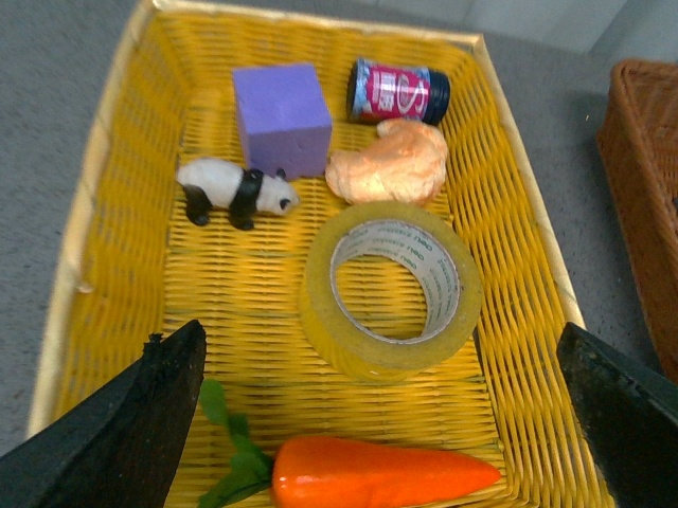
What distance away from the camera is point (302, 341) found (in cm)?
28.0

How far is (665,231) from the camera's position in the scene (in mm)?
309

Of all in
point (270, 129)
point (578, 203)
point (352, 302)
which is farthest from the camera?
point (578, 203)

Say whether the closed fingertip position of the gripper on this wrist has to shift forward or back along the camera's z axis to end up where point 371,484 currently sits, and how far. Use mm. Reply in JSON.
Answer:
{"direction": "forward", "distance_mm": 116}

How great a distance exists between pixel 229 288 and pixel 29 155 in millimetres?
182

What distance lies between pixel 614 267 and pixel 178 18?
413 millimetres

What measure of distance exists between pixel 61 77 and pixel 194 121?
116 mm

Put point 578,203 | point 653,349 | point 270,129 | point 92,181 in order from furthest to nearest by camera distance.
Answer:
point 578,203
point 653,349
point 270,129
point 92,181

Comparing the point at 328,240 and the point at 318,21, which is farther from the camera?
the point at 318,21

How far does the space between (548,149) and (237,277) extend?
327 millimetres

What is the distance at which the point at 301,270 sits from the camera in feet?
0.99

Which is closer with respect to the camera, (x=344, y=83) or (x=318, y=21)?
(x=318, y=21)

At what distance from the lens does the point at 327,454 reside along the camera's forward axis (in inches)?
8.73

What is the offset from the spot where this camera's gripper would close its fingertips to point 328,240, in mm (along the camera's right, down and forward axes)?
(-16, -30, 155)

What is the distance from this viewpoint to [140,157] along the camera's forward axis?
279 millimetres

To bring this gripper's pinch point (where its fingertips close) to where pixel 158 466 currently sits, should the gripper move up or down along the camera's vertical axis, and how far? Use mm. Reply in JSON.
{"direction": "down", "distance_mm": 21}

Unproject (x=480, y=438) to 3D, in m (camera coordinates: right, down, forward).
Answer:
(0.092, 0.115, 0.272)

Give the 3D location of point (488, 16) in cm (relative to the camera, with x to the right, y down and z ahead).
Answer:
(17.3, -28.1, 48.1)

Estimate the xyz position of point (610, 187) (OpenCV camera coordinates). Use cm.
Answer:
(26.1, -7.0, 40.1)

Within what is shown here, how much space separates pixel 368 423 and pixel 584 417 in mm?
191

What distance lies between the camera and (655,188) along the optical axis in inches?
12.72

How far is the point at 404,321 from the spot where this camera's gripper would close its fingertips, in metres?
0.20

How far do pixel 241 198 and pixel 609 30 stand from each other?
498 millimetres

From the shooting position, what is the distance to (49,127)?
12.63 inches

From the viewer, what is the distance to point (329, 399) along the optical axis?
0.872ft

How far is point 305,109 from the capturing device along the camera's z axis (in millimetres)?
283

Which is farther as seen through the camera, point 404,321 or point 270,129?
point 404,321
